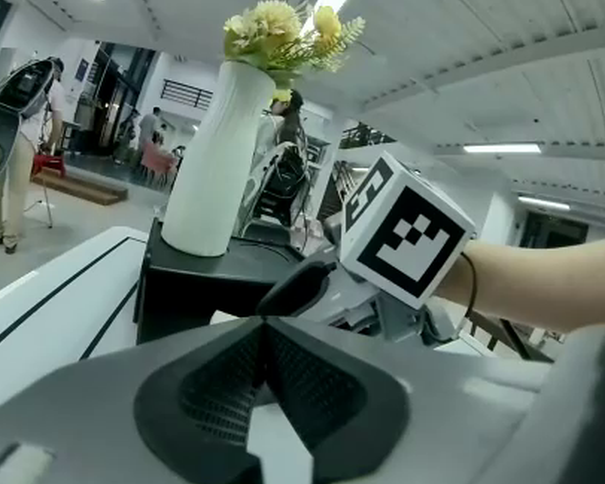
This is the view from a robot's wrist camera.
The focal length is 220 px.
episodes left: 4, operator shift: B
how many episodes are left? There are 4 episodes left.
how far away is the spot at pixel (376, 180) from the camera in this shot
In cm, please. Roughly 14 cm.
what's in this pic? A wide-angle view over a gripper shows a white vase of pale yellow flowers on a black stand, a cube with black-and-white markers next to someone's arm, and people in a large white room behind.
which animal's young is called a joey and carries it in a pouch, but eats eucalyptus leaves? That's the koala.
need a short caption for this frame Gripper view of vase and marker cube
